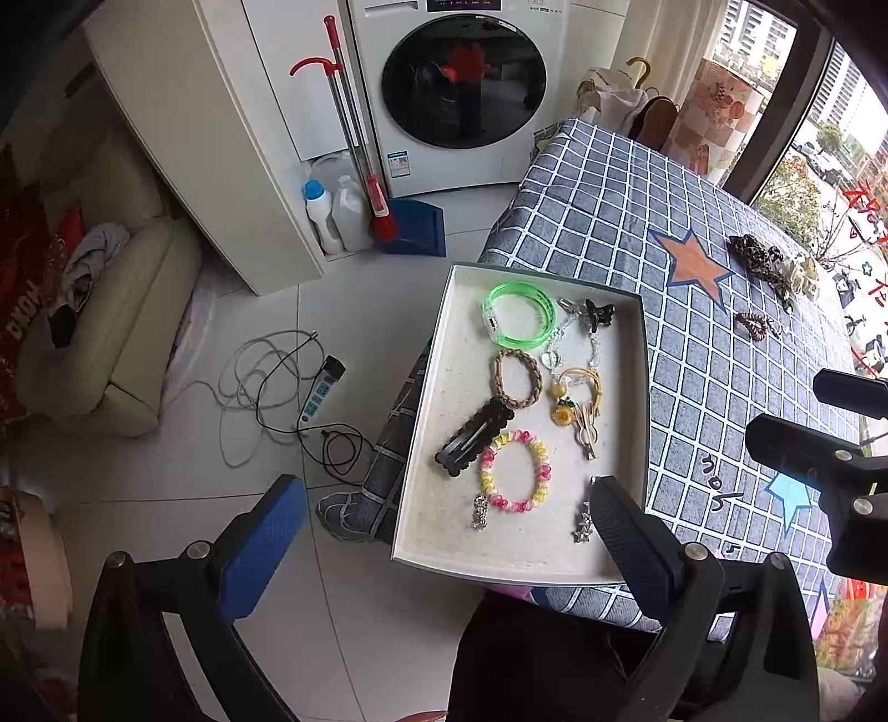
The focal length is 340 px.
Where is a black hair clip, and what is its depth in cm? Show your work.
Location: (476, 435)
Opposite edges: (444, 467), (504, 405)
Span in the image = sqrt((504 - 444)^2 + (467 - 405)^2) = 86 px
Real span ≈ 7.9 cm
Distance from the camera = focal length * real span / span in the image = 340 * 7.9 / 86 = 31.2 cm
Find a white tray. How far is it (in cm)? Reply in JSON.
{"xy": [531, 547], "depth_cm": 27.3}
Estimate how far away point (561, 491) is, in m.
0.289
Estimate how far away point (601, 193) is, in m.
0.420
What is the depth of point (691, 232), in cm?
40.4
